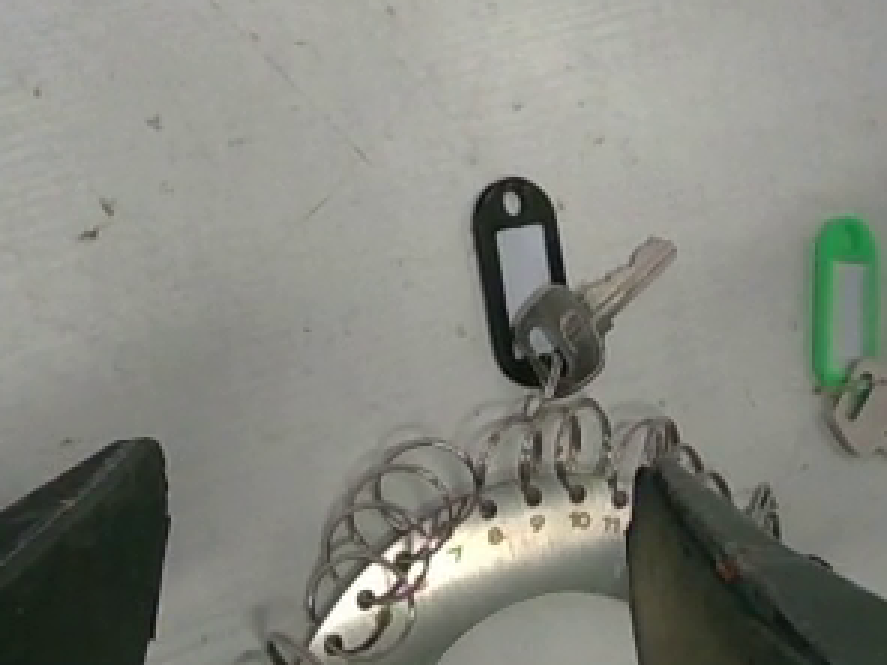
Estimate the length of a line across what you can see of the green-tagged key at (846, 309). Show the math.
Physical size ≈ 4.4 cm
Opposite edges: (846, 217), (846, 381)
Apparent size = 381 - 217 = 164 px
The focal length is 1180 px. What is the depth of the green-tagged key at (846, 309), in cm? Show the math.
Depth = focal length · physical size / apparent size = 1180 · 4.4 / 164 = 31.7 cm
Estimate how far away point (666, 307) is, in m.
0.293
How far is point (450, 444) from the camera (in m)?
0.264
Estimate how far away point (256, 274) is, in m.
0.245
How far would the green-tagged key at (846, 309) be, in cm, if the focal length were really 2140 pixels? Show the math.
Depth = focal length · physical size / apparent size = 2140 · 4.4 / 164 = 57.4 cm
